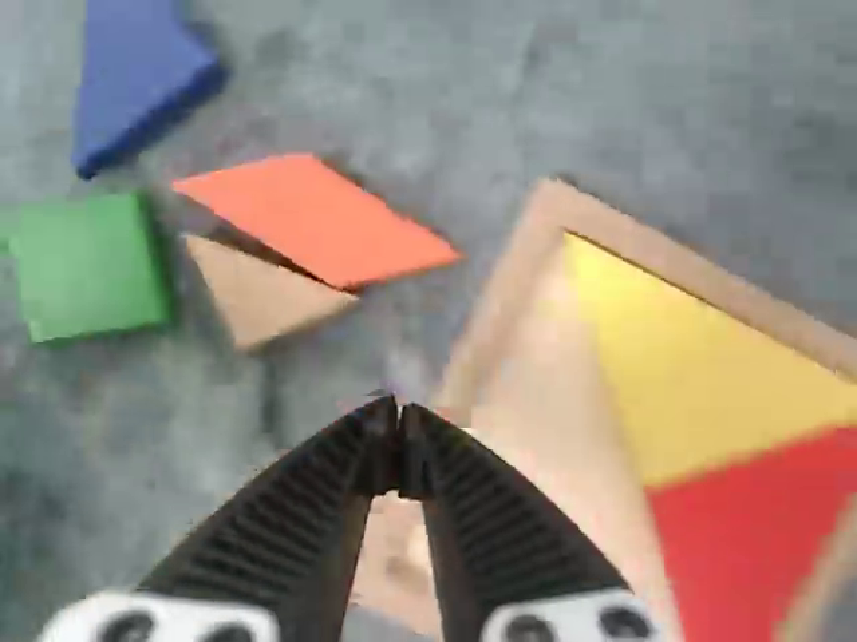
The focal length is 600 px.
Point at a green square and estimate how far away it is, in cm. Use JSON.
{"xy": [87, 261], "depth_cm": 15.4}
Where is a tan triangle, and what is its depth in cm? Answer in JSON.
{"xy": [255, 297], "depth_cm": 15.6}
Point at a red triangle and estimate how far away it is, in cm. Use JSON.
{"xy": [757, 534], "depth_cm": 16.0}
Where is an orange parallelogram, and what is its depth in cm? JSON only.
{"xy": [314, 213], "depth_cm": 15.4}
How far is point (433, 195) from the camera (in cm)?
16.4
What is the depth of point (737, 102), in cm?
16.5
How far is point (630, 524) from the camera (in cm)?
16.6
